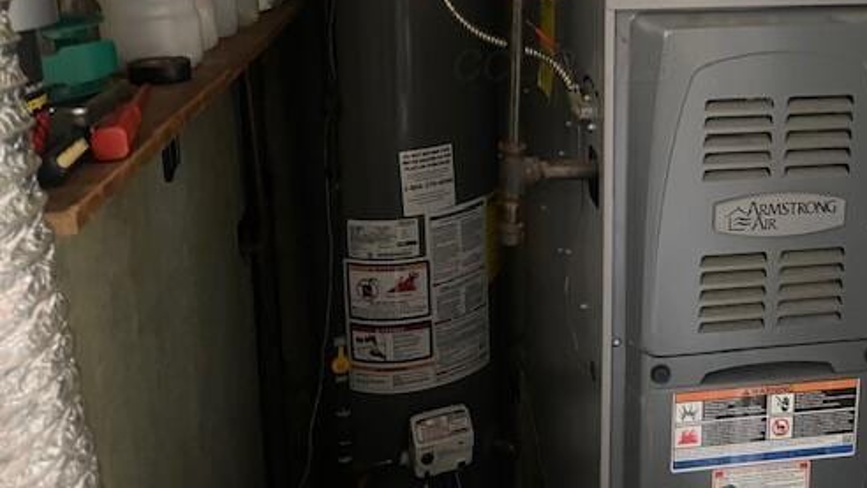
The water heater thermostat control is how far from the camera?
approximately 2.32 meters
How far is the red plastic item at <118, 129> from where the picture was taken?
approximately 1.33 meters
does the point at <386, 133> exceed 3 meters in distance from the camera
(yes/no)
no
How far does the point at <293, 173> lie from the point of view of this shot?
approximately 2.61 meters
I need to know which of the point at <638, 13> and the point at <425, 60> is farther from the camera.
the point at <425, 60>
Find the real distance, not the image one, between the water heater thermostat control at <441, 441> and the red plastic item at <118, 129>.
approximately 1.15 meters
